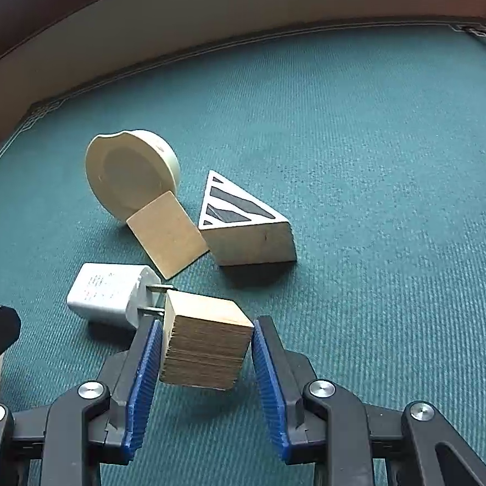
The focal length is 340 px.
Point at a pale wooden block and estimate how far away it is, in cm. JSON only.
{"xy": [163, 226], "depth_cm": 18.1}
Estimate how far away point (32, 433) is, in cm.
6.2
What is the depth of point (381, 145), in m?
0.191
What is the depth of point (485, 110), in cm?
17.8
